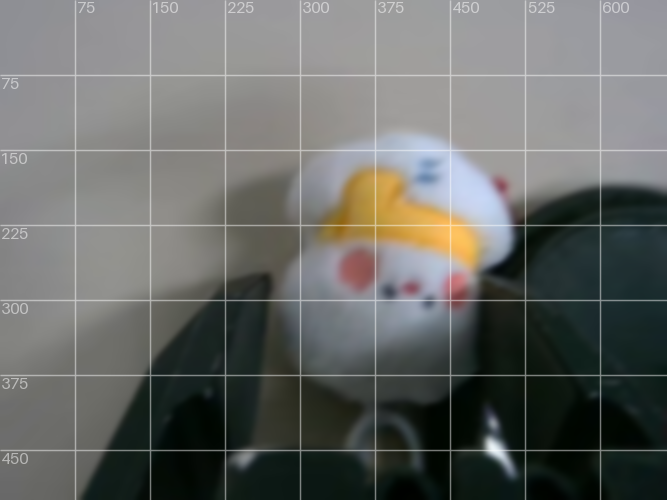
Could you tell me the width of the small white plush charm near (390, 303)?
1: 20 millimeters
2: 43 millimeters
2

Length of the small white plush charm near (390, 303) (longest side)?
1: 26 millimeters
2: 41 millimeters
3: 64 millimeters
3

